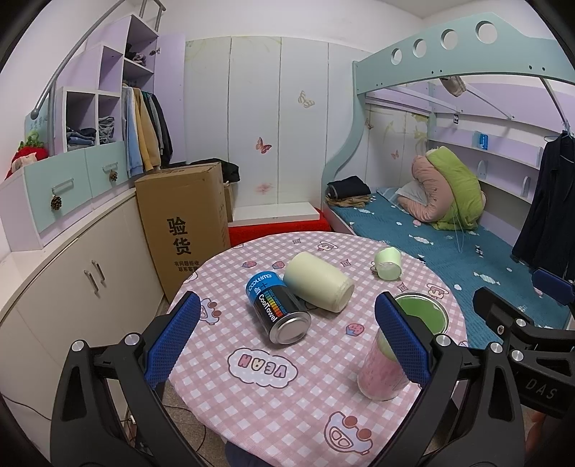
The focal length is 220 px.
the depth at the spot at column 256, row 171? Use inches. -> 67.3 inches.
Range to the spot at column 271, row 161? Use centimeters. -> 169.7 centimeters.
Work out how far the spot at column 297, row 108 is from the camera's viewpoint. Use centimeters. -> 154.1 centimeters.
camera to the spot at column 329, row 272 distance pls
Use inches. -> 13.6 inches.
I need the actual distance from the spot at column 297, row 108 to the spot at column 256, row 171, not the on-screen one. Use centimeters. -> 61.1 centimeters.
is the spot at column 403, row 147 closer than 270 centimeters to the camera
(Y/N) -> Y.
